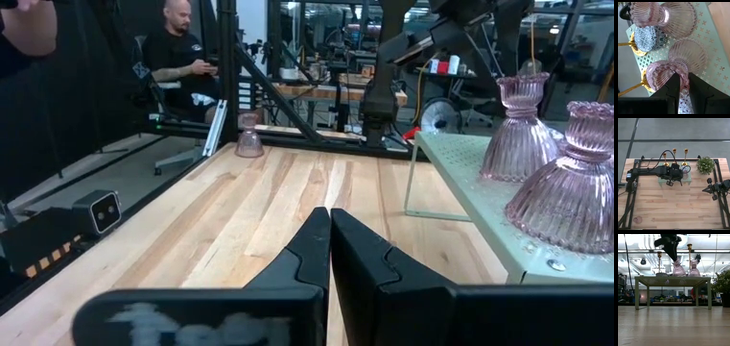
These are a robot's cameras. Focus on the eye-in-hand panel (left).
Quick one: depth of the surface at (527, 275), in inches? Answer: 7.2 inches
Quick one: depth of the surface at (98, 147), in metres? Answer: 2.819 metres
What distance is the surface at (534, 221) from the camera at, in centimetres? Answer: 22.0 centimetres
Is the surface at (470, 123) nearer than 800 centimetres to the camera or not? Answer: yes
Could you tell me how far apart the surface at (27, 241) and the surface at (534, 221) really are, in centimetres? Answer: 216.1 centimetres
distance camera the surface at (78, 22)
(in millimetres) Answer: 2422 millimetres
